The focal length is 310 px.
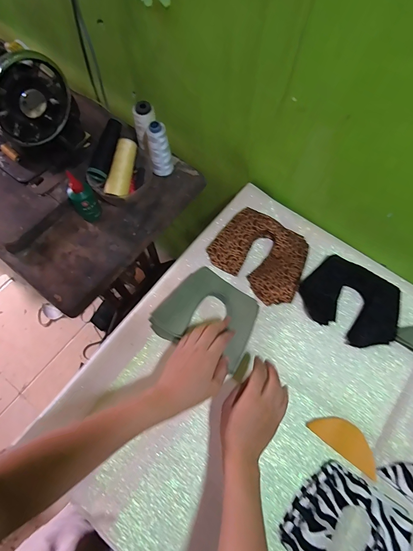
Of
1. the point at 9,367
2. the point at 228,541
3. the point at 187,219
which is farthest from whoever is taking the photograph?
the point at 9,367

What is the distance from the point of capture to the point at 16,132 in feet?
1.642

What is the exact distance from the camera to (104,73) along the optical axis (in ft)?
2.126

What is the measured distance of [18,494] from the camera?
28.6 cm

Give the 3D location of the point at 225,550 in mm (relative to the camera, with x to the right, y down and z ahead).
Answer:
(20, 286, 320)

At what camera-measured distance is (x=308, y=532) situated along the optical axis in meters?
0.405

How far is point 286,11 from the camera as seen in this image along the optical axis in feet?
1.190

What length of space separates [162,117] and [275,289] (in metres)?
0.472

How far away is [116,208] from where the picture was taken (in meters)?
0.624

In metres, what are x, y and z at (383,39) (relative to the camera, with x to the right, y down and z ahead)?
(0.182, -0.242, 0.315)

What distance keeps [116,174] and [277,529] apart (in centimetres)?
61.7

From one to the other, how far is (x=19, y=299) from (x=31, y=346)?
0.214 metres

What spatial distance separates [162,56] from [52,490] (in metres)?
0.662

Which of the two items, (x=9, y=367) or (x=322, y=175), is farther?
(x=9, y=367)

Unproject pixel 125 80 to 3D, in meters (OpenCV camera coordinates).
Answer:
(-0.174, -0.416, 0.655)

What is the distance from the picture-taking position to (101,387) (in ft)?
1.600

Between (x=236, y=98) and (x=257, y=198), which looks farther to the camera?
(x=257, y=198)

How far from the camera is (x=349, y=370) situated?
502 mm

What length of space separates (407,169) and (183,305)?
37.9 centimetres

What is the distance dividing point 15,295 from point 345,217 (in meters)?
1.302

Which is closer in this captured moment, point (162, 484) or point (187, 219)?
point (162, 484)

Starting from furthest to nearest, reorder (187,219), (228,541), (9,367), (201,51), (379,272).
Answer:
1. (9,367)
2. (187,219)
3. (379,272)
4. (201,51)
5. (228,541)

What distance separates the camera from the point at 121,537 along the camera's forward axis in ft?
1.384
